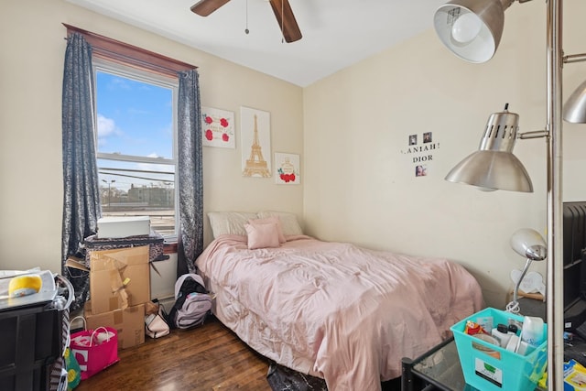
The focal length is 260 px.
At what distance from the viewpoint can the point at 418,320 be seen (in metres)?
1.40

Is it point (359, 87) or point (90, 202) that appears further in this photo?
point (359, 87)

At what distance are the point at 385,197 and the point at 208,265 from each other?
194 centimetres

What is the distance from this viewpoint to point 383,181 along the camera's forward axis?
283 cm

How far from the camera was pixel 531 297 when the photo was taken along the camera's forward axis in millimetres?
1767

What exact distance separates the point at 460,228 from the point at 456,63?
4.68ft

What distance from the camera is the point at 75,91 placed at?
2.13 meters

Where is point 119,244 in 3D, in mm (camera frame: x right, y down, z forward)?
(-1369, 390, 2078)

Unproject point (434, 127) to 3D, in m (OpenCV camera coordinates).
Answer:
(1.30, -0.62, 2.42)

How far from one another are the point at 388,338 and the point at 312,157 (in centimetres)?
270

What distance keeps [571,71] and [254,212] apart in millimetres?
2943

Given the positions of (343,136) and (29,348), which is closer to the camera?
(29,348)

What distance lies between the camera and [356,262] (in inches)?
83.5

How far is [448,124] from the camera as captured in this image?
233cm

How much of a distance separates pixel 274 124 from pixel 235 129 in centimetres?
58

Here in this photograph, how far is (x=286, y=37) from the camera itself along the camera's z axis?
6.92 feet

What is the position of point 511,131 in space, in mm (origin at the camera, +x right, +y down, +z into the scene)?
(689, -202, 832)

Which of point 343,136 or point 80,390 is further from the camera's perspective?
point 343,136

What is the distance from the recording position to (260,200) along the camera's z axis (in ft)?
11.1

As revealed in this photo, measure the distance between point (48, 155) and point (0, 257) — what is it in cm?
81

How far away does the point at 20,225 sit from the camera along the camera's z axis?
1.98 meters

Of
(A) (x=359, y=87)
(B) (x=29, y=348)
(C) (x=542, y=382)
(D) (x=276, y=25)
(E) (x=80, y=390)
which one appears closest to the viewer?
(C) (x=542, y=382)

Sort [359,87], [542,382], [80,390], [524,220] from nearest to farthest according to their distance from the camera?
[542,382], [80,390], [524,220], [359,87]
